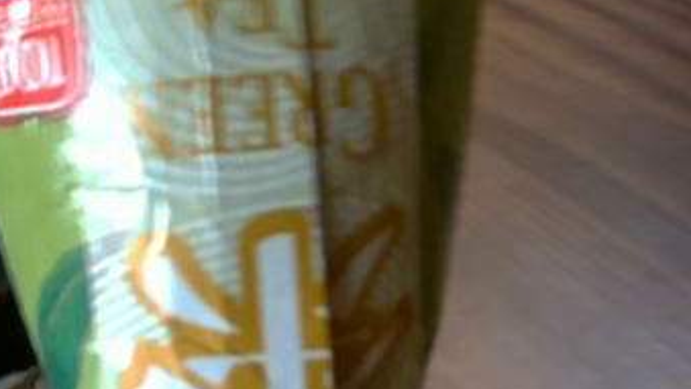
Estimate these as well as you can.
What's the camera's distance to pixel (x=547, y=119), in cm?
Its depth is about 20.2 centimeters.

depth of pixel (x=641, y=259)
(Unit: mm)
195 millimeters from the camera.

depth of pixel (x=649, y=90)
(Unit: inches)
Close to 7.2 inches.

